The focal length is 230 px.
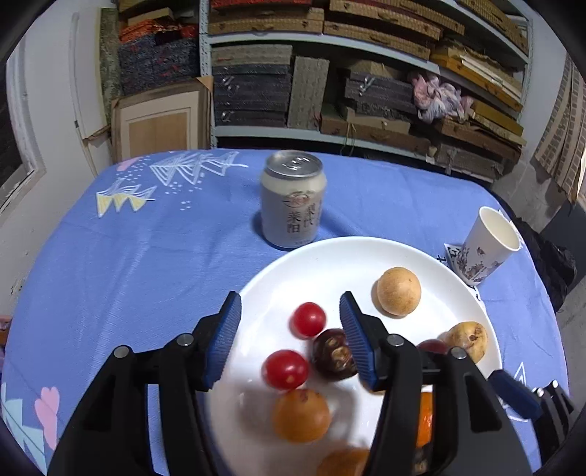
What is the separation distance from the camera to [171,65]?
807 mm

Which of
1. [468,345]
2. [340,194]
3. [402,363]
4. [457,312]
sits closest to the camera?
[402,363]

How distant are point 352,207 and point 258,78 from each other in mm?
969

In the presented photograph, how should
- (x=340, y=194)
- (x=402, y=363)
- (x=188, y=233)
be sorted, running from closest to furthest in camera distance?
(x=402, y=363) → (x=188, y=233) → (x=340, y=194)

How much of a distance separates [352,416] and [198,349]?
0.134 metres

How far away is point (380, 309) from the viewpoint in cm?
19.1

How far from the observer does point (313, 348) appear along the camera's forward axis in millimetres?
150

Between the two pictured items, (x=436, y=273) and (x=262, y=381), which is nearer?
(x=262, y=381)

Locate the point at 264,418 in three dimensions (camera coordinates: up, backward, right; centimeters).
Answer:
(-12.5, -12.3, -1.8)

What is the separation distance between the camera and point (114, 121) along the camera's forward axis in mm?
852

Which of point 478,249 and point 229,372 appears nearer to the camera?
point 229,372

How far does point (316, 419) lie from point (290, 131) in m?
1.178

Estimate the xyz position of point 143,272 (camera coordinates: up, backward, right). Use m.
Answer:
(-0.034, -0.208, -0.159)

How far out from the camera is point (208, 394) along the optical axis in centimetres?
11.0

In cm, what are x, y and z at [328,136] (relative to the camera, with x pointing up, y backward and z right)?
(53.8, -105.5, 19.9)

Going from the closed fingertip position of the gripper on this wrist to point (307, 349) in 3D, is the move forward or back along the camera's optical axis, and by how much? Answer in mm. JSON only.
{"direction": "forward", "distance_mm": 33}

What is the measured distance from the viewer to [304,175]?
0.191 metres

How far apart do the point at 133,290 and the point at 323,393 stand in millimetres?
205

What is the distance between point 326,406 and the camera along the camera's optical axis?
0.115 meters

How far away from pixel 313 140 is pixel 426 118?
606 mm

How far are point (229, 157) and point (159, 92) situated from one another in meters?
0.960

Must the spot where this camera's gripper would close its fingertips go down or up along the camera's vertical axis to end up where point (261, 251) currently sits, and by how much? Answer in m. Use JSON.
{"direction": "up", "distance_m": 0.024}

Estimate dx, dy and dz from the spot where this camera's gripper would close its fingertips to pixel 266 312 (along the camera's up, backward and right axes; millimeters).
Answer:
(-21, -39, -18)

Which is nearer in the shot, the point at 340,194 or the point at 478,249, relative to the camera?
the point at 478,249

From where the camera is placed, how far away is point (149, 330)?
167 millimetres

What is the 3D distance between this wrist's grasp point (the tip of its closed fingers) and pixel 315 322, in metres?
0.043

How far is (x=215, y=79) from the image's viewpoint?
871 millimetres
